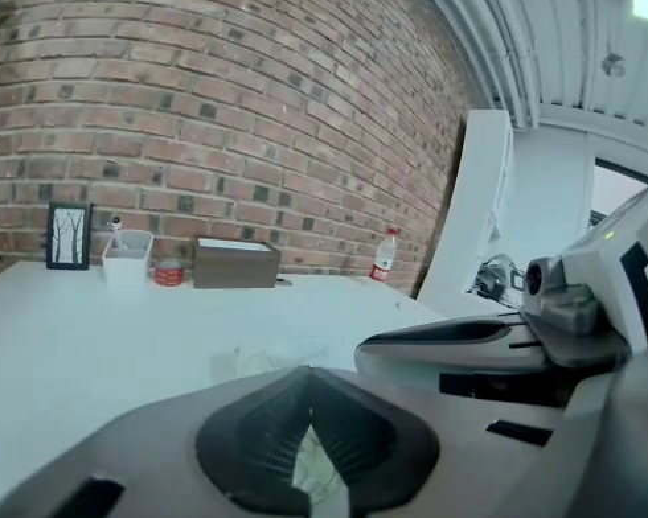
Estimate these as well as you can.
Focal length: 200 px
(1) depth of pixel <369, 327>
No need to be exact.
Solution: 44 centimeters
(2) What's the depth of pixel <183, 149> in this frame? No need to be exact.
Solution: 37 centimeters
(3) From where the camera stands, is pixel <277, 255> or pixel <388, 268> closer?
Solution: Pixel <277, 255>
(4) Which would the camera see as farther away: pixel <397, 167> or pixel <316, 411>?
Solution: Pixel <397, 167>
